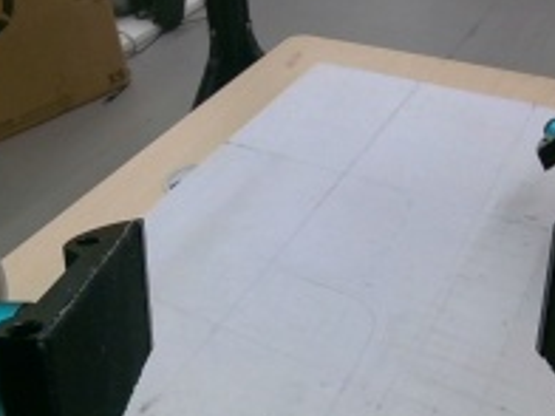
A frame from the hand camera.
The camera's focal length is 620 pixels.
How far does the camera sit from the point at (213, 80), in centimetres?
Looking through the camera, the point at (213, 80) is about 158.7 centimetres away.
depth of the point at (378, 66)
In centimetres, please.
The distance between the lens and the point at (378, 66) is 76.6 centimetres.
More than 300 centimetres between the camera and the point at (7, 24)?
no
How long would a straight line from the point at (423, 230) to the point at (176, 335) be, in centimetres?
Measured in 3D, the distance from the point at (423, 230) to the point at (176, 335) is 21.2 centimetres.
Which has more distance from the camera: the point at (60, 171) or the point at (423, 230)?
Comparing how far the point at (423, 230) and the point at (60, 171) are from the camera, the farther is the point at (60, 171).
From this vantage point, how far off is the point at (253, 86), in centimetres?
Along the camera's viewing axis, the point at (253, 86) is 73.0 centimetres out.
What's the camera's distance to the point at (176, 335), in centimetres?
The point at (176, 335) sits 42.4 centimetres from the camera.
